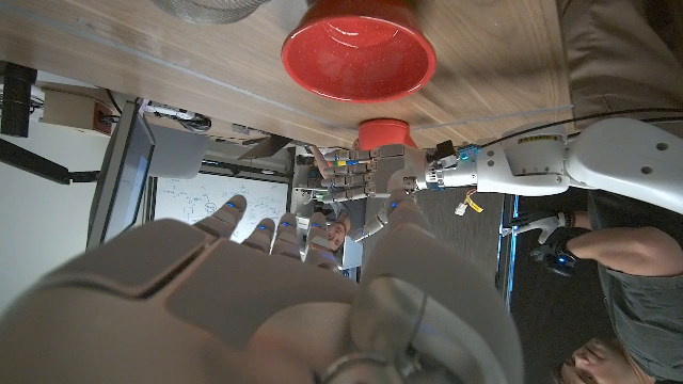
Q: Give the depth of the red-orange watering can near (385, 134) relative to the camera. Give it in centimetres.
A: ~57.2cm
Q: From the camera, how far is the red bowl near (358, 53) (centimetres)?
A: ~30.2cm
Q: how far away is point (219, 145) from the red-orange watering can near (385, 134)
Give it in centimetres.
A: ~196.6cm
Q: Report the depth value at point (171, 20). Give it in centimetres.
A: ~29.3cm
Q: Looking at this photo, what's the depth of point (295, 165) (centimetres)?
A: ~274.8cm
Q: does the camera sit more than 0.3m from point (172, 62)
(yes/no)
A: Yes
